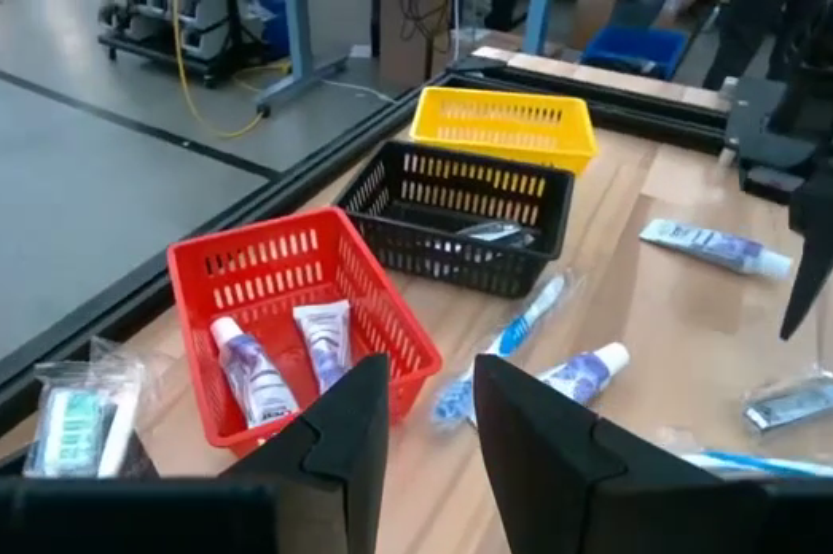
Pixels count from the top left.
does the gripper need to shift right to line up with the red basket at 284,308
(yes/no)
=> No
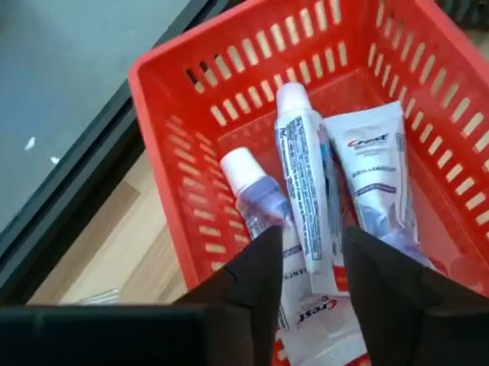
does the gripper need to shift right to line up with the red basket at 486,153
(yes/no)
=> Yes
